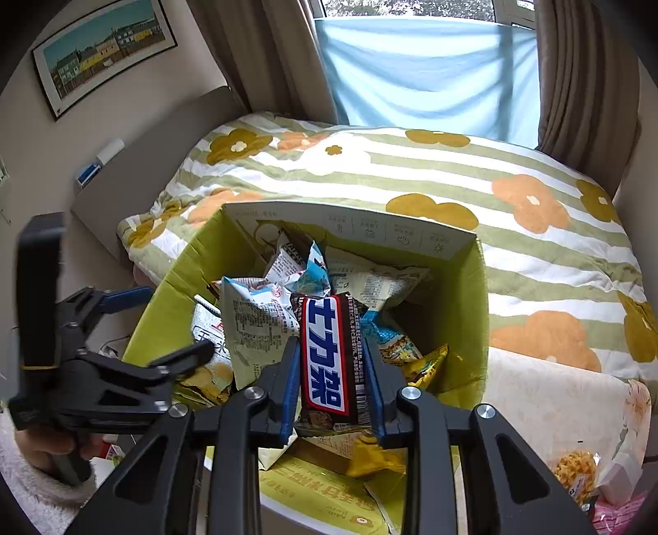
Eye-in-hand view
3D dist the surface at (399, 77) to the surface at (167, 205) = 124.0cm
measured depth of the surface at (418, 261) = 23.9cm
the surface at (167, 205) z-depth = 82.6cm
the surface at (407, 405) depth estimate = 7.2cm
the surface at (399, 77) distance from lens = 92.9cm
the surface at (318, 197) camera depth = 76.4cm
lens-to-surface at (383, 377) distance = 8.8cm
